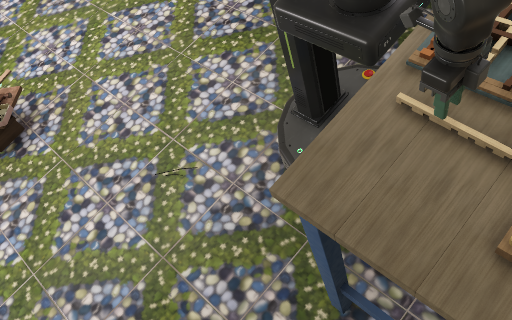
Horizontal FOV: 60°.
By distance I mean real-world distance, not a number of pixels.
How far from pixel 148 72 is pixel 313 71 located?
1217 mm

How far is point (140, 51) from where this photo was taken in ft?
7.93

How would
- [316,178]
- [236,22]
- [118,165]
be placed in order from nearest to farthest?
1. [316,178]
2. [118,165]
3. [236,22]

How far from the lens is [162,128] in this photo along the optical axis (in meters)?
2.06

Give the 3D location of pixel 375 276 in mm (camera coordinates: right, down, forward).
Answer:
(397, 387, 1465)

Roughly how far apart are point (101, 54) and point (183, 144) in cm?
91.2

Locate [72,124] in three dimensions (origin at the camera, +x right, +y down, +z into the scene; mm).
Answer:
(-928, -180, 2229)

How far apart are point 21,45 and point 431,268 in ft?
9.28

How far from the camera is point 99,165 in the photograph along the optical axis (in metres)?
2.03

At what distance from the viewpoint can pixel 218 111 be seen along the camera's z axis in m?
2.04

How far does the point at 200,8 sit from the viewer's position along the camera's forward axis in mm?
2496

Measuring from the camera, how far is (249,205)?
1727 mm

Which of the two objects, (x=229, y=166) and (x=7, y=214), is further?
(x=7, y=214)

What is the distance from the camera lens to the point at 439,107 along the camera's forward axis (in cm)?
72.3

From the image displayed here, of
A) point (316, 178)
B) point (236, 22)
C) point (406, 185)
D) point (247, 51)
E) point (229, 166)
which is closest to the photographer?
point (406, 185)

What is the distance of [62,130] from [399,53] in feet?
6.00

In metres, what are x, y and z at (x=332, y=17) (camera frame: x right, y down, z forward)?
(0.178, -0.331, 1.024)

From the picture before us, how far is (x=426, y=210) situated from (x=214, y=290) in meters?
1.03

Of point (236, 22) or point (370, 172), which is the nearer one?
point (370, 172)

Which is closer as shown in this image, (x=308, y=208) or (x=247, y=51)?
(x=308, y=208)

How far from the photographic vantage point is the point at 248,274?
1.57 meters

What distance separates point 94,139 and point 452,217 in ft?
5.95

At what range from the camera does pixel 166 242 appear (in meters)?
1.73
